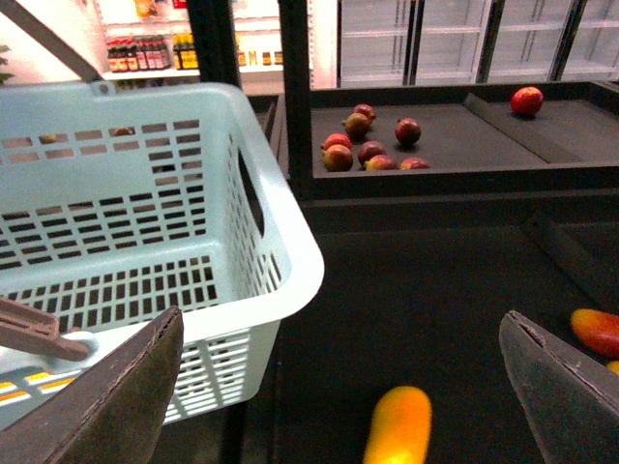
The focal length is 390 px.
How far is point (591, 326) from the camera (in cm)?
53.4
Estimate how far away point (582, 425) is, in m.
0.074
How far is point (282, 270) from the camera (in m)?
0.235
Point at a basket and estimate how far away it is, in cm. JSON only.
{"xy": [289, 243], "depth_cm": 22.8}
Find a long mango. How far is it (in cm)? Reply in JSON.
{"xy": [397, 431], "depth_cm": 39.1}
